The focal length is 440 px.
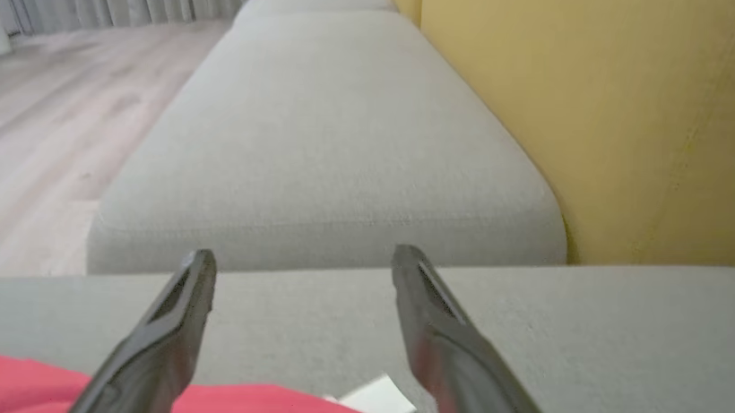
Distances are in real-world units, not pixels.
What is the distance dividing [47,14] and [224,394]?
389.1 centimetres

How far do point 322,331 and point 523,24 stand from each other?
57.8 cm

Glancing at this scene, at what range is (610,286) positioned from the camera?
0.357 metres

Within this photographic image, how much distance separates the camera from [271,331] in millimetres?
283

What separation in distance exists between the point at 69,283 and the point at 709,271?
0.511 meters

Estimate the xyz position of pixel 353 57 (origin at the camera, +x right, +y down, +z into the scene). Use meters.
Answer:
(-0.029, -0.285, 0.870)

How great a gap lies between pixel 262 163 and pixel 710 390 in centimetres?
43.5

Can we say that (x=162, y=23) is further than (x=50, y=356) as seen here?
Yes

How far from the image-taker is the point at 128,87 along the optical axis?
1.895 metres

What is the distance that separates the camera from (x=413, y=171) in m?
0.521

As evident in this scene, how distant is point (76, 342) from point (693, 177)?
0.520 metres

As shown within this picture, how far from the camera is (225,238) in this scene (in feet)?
1.518

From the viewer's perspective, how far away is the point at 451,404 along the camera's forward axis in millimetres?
73

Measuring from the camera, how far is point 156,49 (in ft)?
8.025

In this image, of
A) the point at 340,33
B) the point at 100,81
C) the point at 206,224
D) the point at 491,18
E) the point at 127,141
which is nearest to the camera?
the point at 206,224

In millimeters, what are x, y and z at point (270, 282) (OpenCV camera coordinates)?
(-74, 58, 329)

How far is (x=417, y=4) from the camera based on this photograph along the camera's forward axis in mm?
1403

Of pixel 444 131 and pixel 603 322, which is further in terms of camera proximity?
pixel 444 131

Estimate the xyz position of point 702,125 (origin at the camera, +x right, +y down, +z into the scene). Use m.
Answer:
(0.277, -0.067, 0.412)

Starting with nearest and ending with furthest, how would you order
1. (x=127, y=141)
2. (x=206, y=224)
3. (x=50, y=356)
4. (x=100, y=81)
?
1. (x=50, y=356)
2. (x=206, y=224)
3. (x=127, y=141)
4. (x=100, y=81)

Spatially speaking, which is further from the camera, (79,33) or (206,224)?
(79,33)

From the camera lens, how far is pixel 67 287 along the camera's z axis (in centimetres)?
31.6

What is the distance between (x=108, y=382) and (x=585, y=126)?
55.3cm
